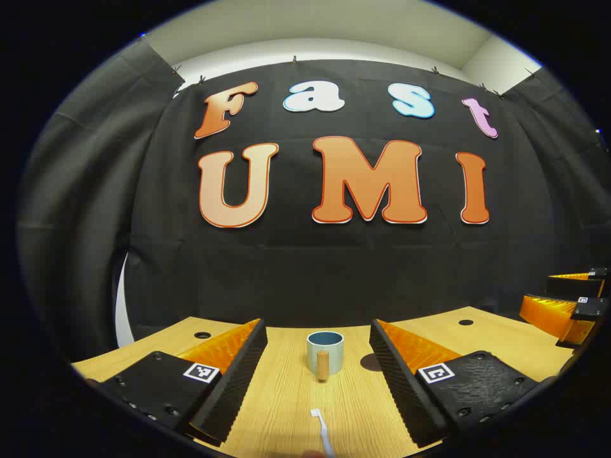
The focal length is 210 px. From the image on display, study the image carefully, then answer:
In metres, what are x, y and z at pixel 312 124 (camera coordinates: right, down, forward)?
(0.022, -0.436, 0.656)

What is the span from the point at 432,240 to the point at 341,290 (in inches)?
14.47

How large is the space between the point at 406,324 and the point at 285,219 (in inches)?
22.76

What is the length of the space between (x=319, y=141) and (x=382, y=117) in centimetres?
29.2

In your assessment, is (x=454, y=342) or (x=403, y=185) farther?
(x=403, y=185)

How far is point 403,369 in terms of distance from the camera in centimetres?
6.7

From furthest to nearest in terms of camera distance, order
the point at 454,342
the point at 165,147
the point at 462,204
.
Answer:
the point at 165,147 > the point at 462,204 > the point at 454,342

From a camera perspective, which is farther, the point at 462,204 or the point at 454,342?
the point at 462,204

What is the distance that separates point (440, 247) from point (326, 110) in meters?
0.71

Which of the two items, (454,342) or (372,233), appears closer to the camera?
(454,342)

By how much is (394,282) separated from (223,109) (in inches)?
41.51

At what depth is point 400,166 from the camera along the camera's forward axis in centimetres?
60.2

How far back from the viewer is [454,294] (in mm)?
579

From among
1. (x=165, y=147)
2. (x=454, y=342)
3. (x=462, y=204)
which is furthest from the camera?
(x=165, y=147)

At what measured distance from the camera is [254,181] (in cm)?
65.9

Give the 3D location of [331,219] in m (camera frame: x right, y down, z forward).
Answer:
(0.082, -0.033, 0.626)

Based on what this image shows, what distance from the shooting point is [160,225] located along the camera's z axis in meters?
0.64

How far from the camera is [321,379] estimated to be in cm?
32.1

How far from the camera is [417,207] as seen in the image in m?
0.59

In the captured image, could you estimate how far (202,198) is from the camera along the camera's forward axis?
67.2cm

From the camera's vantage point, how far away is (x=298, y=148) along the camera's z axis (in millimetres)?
653

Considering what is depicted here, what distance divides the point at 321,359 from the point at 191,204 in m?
0.70

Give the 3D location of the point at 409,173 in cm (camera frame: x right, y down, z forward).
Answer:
(34.7, -21.3, 59.8)
